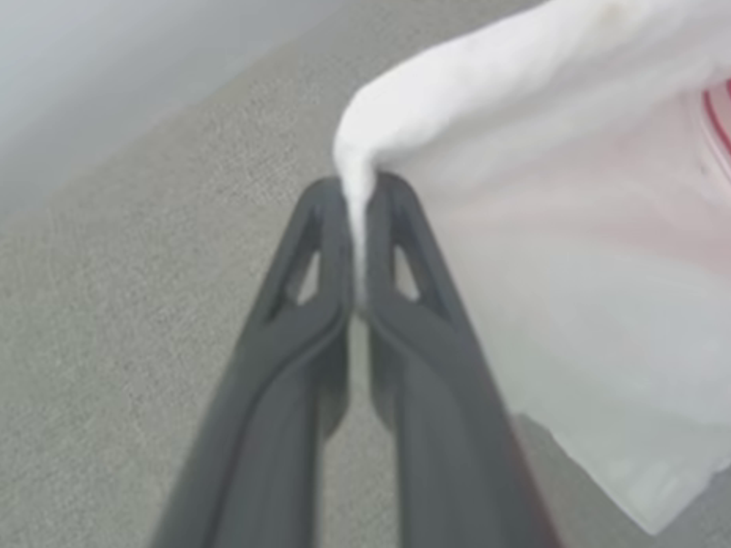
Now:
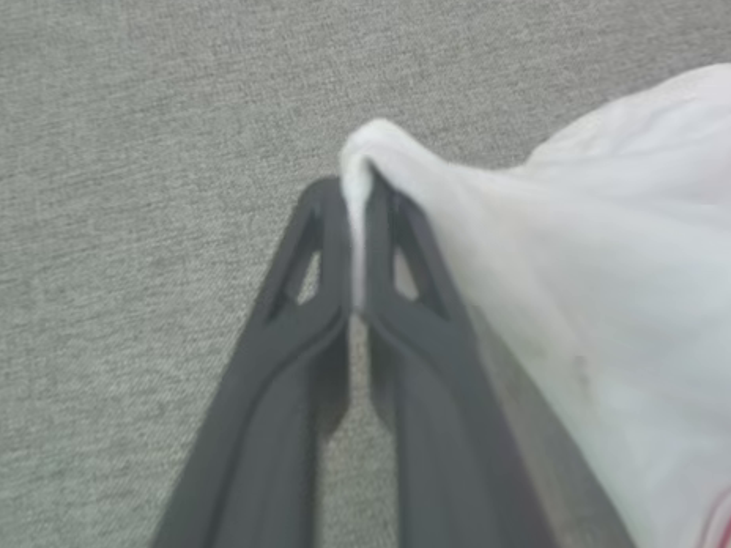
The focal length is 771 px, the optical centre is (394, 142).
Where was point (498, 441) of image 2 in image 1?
on the gripper
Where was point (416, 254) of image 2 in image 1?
on the gripper
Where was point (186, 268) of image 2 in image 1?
out of view
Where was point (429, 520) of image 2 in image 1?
on the gripper
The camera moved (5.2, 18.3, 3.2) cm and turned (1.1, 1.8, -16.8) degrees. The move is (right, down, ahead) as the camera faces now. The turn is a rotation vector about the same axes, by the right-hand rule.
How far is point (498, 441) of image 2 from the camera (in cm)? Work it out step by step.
Match in image 1: it moves with the camera, so can't triangulate
Depth ≈ 6.7 cm
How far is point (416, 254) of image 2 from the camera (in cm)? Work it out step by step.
Match in image 1: it moves with the camera, so can't triangulate
Depth ≈ 9.0 cm
